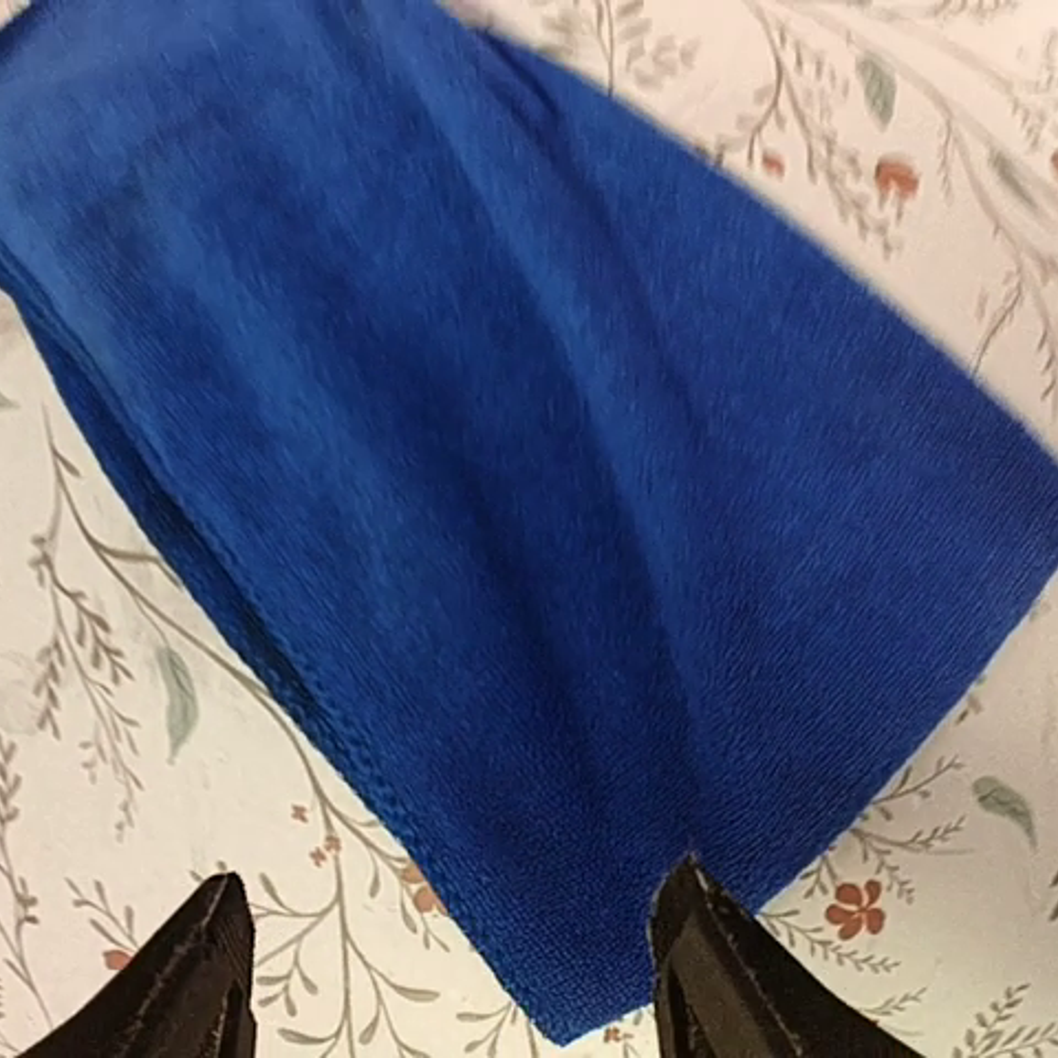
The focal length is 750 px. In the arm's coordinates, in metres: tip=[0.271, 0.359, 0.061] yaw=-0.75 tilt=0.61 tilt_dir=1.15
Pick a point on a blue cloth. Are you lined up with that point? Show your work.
Blue cloth: pixel (600, 523)
Where the gripper would land, going straight down: (497, 838)
Gap right in the picture ≈ 0.020 m
Gap up in the picture ≈ 0.057 m
Picture right, in the arm's axes = (cos(yaw), sin(yaw)) = (cos(-0.75), sin(-0.75)) = (0.732, -0.682)
Picture up, in the arm's axes = (-sin(yaw), cos(yaw)) = (0.682, 0.732)
Move = gap right · picture right + gap up · picture up = 0.020 · (0.732, -0.682) + 0.057 · (0.682, 0.732) = (0.054, 0.028) m
New position = tip + move = (0.271, 0.359) + (0.054, 0.028) = (0.325, 0.387) m
Distance to move = √(0.054² + 0.028²) = 0.061 m
Lined up (within 0.02 m)? 0.061 ≥ 0.02, so no
